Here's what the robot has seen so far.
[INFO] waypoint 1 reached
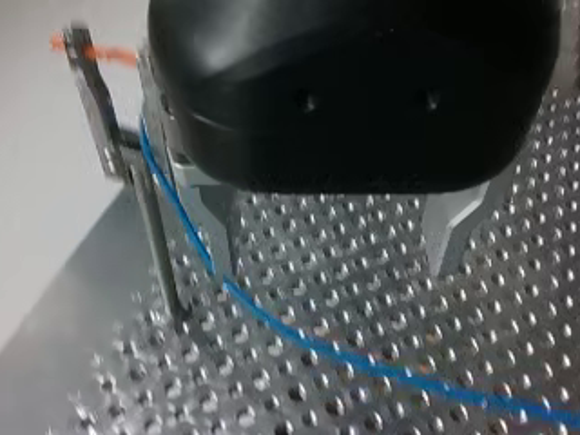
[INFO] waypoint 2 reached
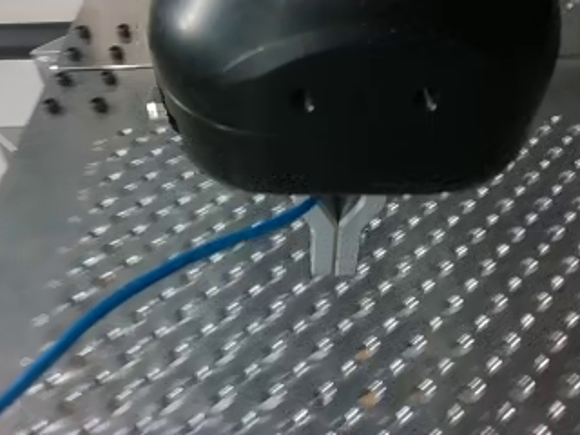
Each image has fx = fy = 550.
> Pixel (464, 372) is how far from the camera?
224 mm.
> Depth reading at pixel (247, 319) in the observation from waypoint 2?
243 mm.
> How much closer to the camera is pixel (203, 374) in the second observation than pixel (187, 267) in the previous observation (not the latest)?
100 mm.
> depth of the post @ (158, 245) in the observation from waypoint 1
257 mm.
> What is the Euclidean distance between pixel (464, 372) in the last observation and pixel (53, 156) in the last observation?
249 mm.
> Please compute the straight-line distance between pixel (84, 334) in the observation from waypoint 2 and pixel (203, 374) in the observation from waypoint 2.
57 mm.
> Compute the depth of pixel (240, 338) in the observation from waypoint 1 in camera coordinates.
300 mm.
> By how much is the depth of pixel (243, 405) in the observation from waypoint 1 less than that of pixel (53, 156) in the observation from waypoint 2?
45 mm.
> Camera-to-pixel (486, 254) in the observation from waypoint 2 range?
266 mm.
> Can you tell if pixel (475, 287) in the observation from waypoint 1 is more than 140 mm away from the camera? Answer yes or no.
Yes.
